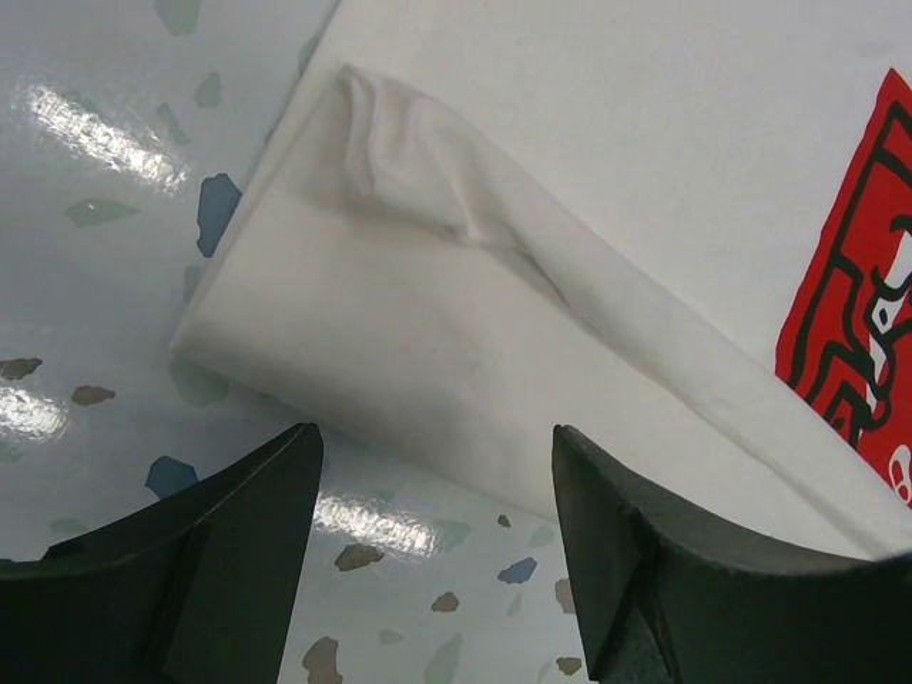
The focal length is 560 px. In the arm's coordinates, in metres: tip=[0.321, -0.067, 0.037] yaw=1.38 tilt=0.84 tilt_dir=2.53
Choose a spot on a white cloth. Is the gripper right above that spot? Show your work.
White cloth: pixel (401, 285)
Where the gripper would land: (400, 416)
Gap right in the image ≈ 0.000 m
Gap up in the image ≈ 0.041 m
Image right, in the arm's axes = (cos(yaw), sin(yaw)) = (cos(1.38), sin(1.38)) = (0.190, 0.982)
Image up, in the arm's axes = (-sin(yaw), cos(yaw)) = (-0.982, 0.190)
Move = gap right × image right + gap up × image up = 0.000 × (0.190, 0.982) + 0.041 × (-0.982, 0.190) = (-0.040, 0.008) m
Goal = tip + move = (0.321, -0.067) + (-0.040, 0.008) = (0.281, -0.059) m
Distance to move = √((-0.040)² + 0.008²) = 0.041 m
Lined up (within 0.02 m)? 0.041 ≥ 0.02, so no
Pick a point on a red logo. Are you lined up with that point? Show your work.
Red logo: pixel (844, 349)
Where the gripper would land: (400, 416)
Gap right in the image ≈ 0.228 m
Gap up in the image ≈ 0.012 m
Image right, in the arm's axes = (cos(yaw), sin(yaw)) = (cos(1.38), sin(1.38)) = (0.190, 0.982)
Image up, in the arm's axes = (-sin(yaw), cos(yaw)) = (-0.982, 0.190)
Move = gap right × image right + gap up × image up = 0.228 × (0.190, 0.982) + 0.012 × (-0.982, 0.190) = (0.032, 0.226) m
Goal = tip + move = (0.321, -0.067) + (0.032, 0.226) = (0.353, 0.159) m
Distance to move = √(0.032² + 0.226²) = 0.228 m
Lined up (within 0.02 m)? 0.228 ≥ 0.02, so no
